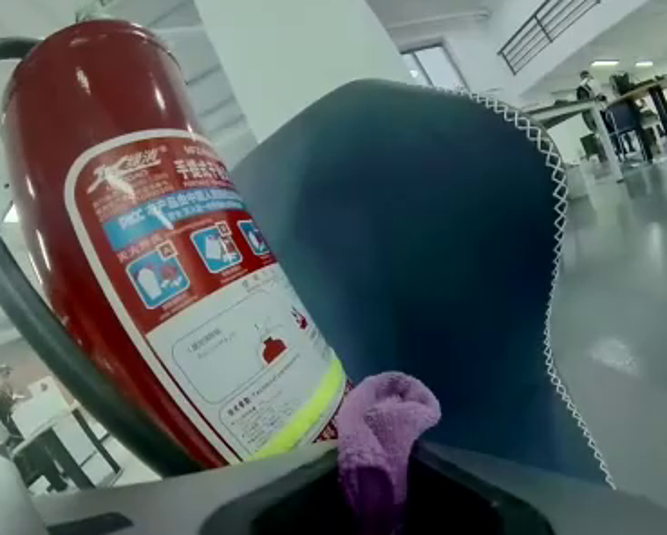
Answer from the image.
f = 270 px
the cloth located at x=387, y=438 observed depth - 8.1 cm
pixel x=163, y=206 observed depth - 11.1 cm
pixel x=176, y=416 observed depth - 9.1 cm
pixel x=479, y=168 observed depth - 17.6 cm
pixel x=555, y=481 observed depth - 4.5 cm
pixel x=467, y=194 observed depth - 18.7 cm
